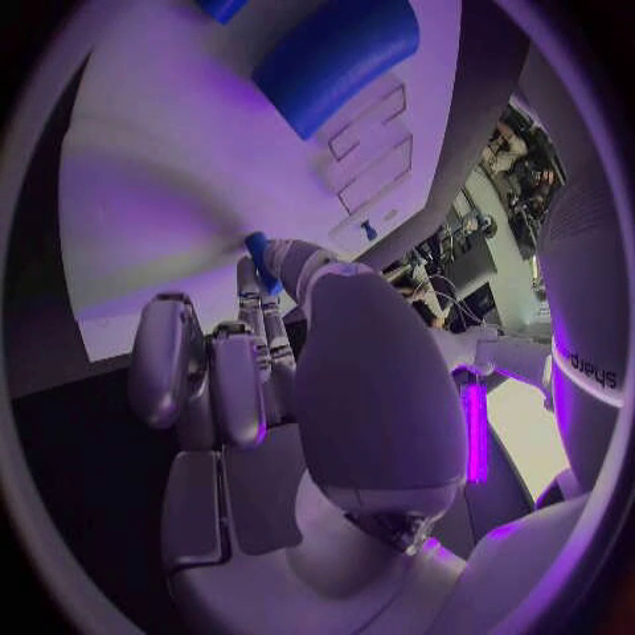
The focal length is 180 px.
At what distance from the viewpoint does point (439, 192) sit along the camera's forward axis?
25.8 cm

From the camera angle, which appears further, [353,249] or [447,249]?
[447,249]

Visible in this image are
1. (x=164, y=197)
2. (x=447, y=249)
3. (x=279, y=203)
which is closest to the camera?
(x=164, y=197)

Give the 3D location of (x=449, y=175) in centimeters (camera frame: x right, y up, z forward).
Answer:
(22.9, 19.1, 21.0)

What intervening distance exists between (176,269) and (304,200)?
109 mm

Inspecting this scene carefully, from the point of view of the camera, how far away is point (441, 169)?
0.18 meters

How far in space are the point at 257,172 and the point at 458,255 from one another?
1.72 metres

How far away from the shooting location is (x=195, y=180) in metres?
0.07

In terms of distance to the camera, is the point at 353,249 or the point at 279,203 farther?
the point at 353,249

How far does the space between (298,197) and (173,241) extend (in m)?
0.09

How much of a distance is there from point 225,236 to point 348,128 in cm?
9.9

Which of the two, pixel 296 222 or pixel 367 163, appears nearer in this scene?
pixel 367 163

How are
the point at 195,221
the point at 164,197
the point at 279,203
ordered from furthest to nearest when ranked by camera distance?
1. the point at 279,203
2. the point at 195,221
3. the point at 164,197

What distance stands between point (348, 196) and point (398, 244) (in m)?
0.40

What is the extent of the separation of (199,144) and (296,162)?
6.0cm

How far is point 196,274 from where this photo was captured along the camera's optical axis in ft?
0.43

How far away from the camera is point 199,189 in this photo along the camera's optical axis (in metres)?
0.08

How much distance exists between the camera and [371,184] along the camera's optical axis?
0.412 ft

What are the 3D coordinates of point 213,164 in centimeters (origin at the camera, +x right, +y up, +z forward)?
(-5.1, 6.2, 7.0)

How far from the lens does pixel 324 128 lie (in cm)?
8.4

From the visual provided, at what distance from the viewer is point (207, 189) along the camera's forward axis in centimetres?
7.9

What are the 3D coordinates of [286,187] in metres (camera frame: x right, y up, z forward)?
(-0.018, 0.072, 0.110)

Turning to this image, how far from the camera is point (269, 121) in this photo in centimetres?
6.6
